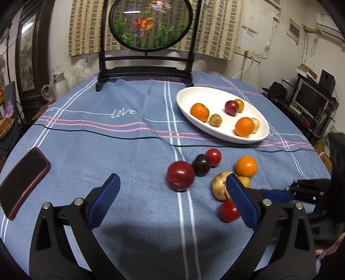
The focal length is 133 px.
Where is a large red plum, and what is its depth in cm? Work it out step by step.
Position in the image: (180, 176)
Edge pixels: (167, 168), (192, 183)
Apparent size = √((192 - 167)² + (183 - 168)²) = 29 px
Real size ≈ 3.7 cm
Depth = focal length × real size / apparent size = 133 × 3.7 / 29 = 17.0 cm
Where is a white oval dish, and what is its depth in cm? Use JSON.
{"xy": [194, 95], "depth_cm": 37.6}
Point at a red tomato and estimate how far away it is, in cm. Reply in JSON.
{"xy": [213, 156], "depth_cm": 19.7}
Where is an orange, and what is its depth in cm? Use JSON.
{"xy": [246, 167], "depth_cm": 18.0}
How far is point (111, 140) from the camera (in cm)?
22.2
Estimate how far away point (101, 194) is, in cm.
7.6
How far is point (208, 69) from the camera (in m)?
1.067
